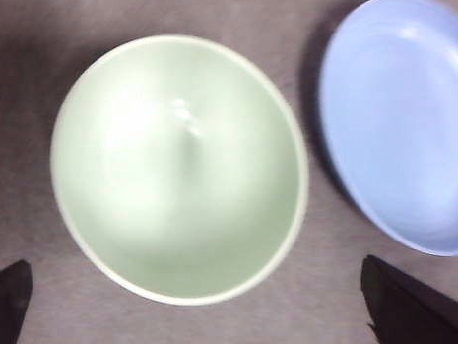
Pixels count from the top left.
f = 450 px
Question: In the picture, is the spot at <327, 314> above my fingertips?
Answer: No

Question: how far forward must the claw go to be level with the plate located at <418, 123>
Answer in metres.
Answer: 0.240 metres

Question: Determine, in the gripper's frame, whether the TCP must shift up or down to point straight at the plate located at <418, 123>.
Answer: Down

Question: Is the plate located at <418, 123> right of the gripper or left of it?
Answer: Right

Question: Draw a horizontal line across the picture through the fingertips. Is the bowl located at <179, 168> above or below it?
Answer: Above

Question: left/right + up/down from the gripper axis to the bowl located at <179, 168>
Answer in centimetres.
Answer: Left 1.3 centimetres, down 2.9 centimetres

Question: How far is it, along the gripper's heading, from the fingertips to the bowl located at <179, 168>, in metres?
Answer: 0.154 metres

